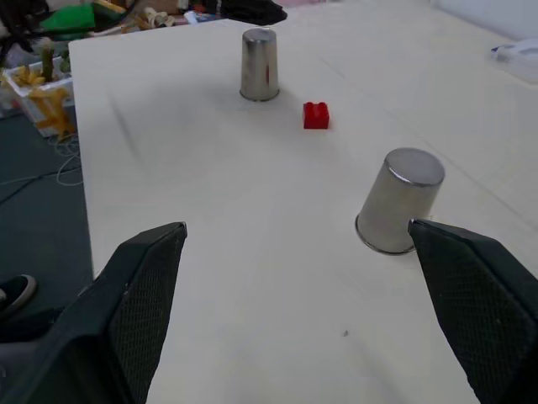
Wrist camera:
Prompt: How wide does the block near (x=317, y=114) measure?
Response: Something like 3.2 cm.

